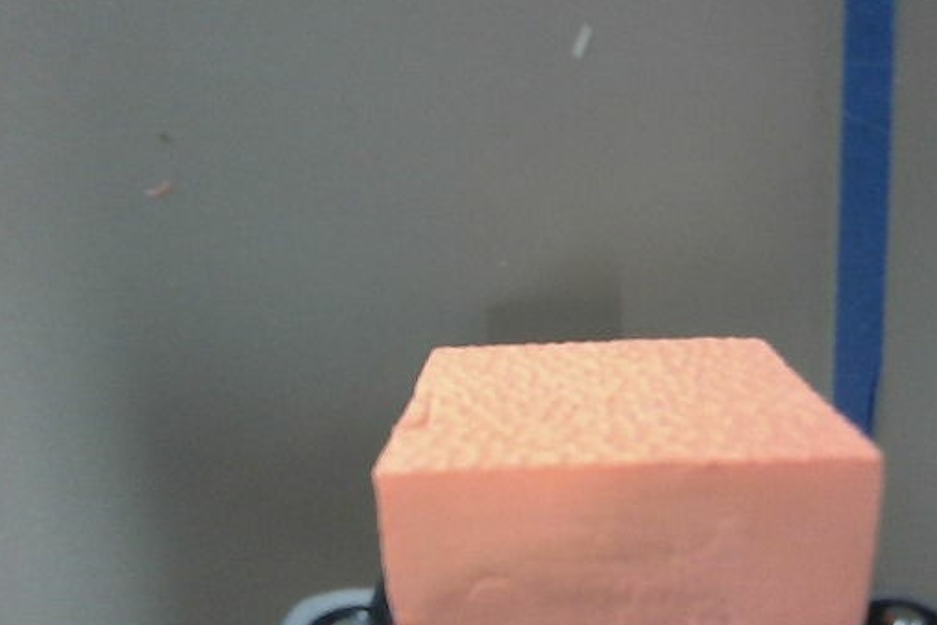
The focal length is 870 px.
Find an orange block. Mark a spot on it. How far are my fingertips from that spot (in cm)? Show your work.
Where the fingertips would meet: pixel (602, 549), depth ≈ 15.9 cm
Orange block: pixel (629, 527), depth ≈ 10.6 cm
Forward = object depth - fingertip depth = 10.6 - 15.9 = -5.3 cm
Right of the fingertips ≈ -0.1 cm
Down from the fingertips ≈ -1.5 cm
Straight-line distance = √(forward² + right² + down²) = √((-5.3)² + (-0.1)² + (-1.5)²) = 5.5 cm
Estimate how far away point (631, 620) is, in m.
0.109
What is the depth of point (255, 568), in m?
0.192
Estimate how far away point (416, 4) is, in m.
0.169
